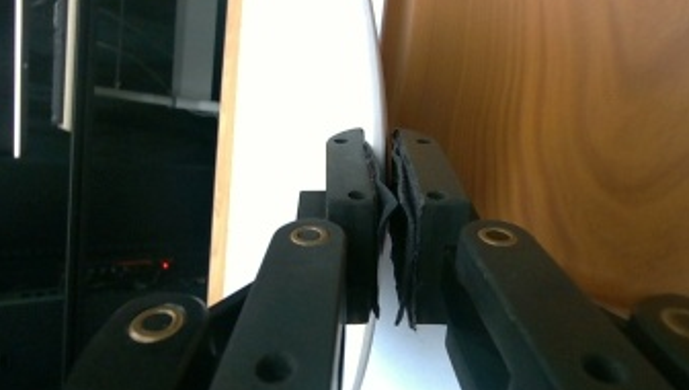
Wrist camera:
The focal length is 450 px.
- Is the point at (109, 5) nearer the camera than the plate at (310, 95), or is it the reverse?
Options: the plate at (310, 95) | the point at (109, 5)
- the plate at (310, 95)
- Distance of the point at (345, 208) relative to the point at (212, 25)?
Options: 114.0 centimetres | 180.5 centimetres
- 180.5 centimetres
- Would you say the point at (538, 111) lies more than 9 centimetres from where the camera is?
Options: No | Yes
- Yes
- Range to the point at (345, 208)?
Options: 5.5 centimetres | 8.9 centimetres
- 8.9 centimetres
